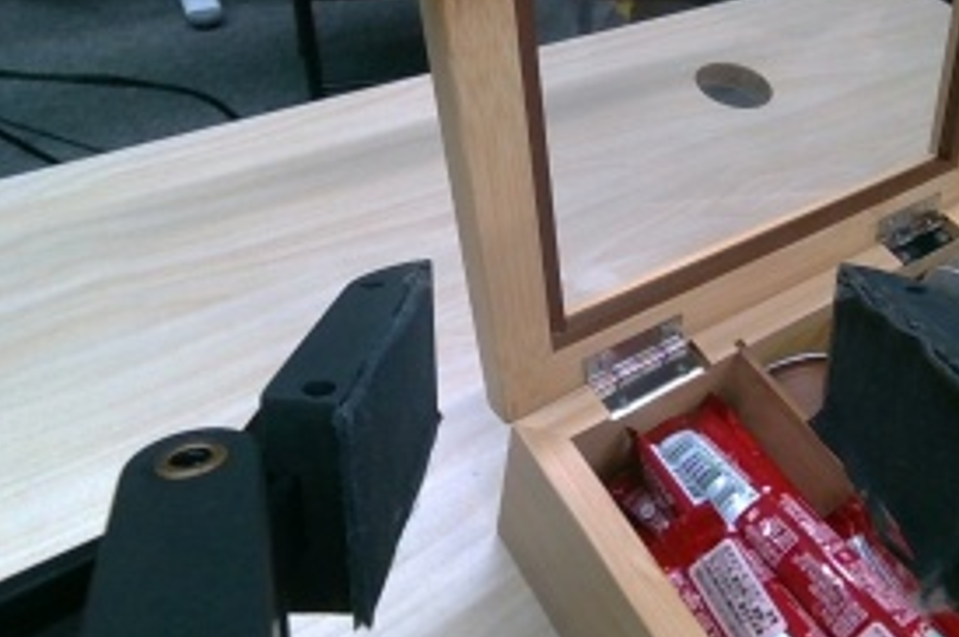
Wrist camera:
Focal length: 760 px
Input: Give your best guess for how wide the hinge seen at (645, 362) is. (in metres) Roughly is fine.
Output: 0.02 meters
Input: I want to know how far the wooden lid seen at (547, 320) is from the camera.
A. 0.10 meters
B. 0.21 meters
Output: B. 0.21 meters
